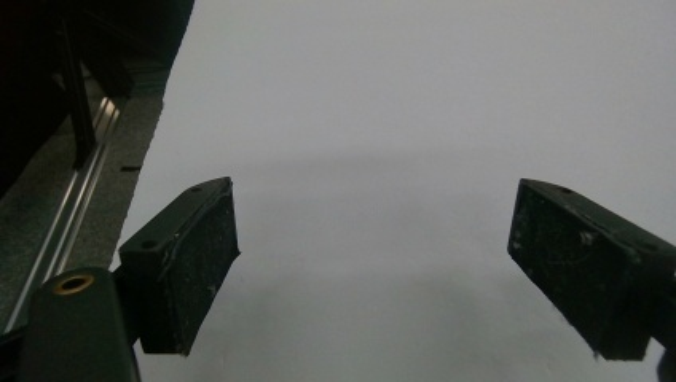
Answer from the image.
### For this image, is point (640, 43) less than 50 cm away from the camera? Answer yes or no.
Yes

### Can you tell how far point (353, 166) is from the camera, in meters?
Approx. 0.185 m

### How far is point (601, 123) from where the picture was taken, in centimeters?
Approx. 19.2 cm

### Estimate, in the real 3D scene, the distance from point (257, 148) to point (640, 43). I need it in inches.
Approx. 10.3 in

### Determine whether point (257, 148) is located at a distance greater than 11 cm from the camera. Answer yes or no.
Yes

